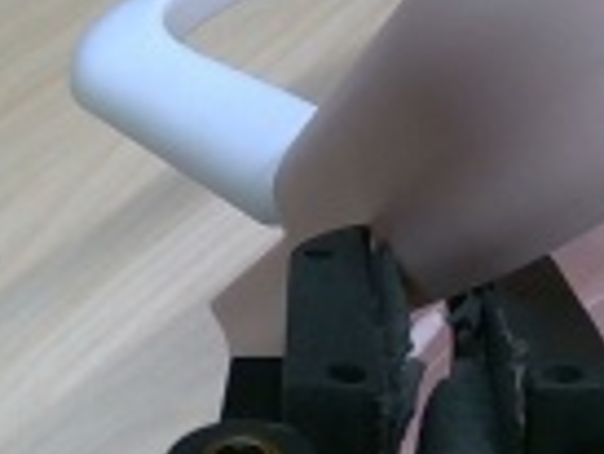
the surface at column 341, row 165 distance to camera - 108 mm
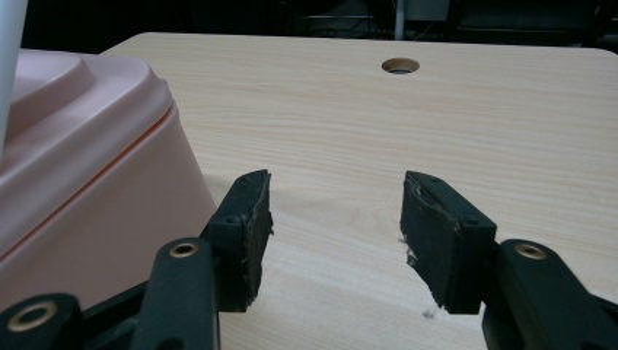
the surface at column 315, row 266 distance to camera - 222 mm
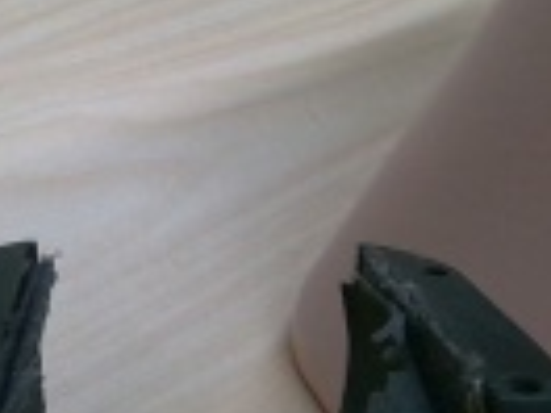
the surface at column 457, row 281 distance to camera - 101 mm
